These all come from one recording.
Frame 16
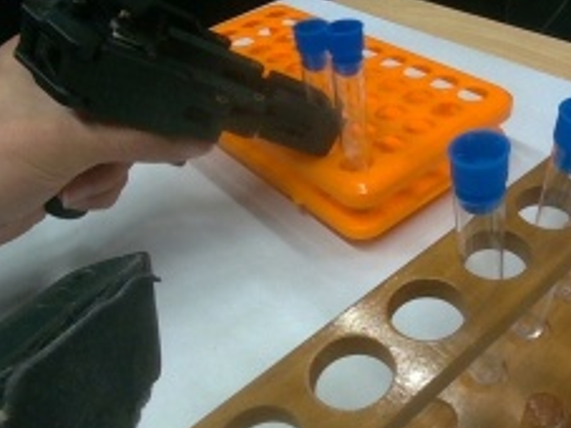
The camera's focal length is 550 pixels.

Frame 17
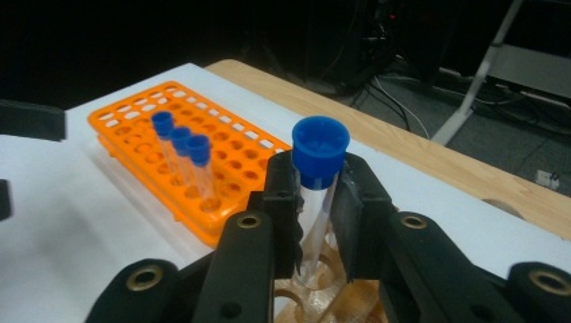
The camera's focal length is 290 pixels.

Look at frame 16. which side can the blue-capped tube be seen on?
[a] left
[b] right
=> [b] right
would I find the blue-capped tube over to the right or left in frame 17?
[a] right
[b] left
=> [b] left
